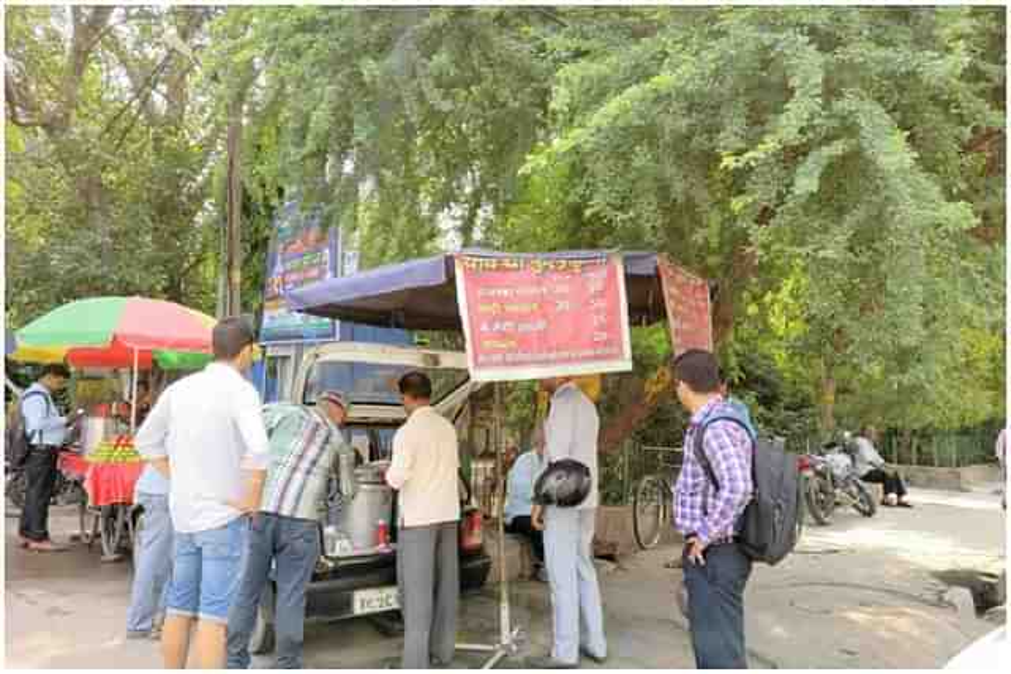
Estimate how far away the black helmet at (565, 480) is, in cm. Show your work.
Edges: (534, 483), (591, 483)
Real span ≈ 33.7 cm
Span in pixels = 591 − 534 = 57 px
Focal length ≈ 790 px
Depth = focal length × real span ÷ span in pixels = 790 × 33.7 ÷ 57 = 467.1 cm
